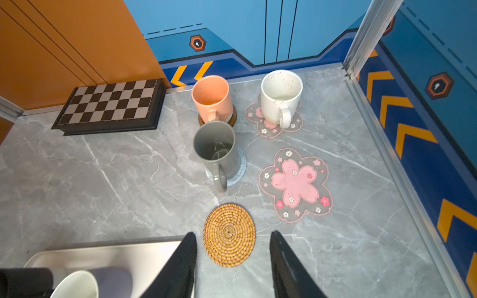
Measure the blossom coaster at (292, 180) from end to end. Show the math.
Actual size ~ 14.5 cm
Opposite edges: (263, 191), (328, 175)
Apparent size = sqrt((328 - 263)**2 + (191 - 175)**2) = 67 px
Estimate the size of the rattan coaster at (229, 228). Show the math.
Actual size ~ 10.6 cm
Opposite edges: (203, 235), (255, 235)
Apparent size = 255 - 203 = 52 px
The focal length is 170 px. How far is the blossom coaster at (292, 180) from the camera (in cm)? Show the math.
Depth = focal length * actual size / apparent size = 170 * 14.5 / 67 = 36.8 cm
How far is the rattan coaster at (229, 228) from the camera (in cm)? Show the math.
Depth = focal length * actual size / apparent size = 170 * 10.6 / 52 = 34.7 cm
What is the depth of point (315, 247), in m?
0.315
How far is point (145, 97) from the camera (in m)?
0.504
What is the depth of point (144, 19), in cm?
41.1
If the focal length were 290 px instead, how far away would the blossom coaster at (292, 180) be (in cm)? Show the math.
Depth = focal length * actual size / apparent size = 290 * 14.5 / 67 = 62.8 cm
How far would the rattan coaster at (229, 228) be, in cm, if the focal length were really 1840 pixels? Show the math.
Depth = focal length * actual size / apparent size = 1840 * 10.6 / 52 = 375.1 cm
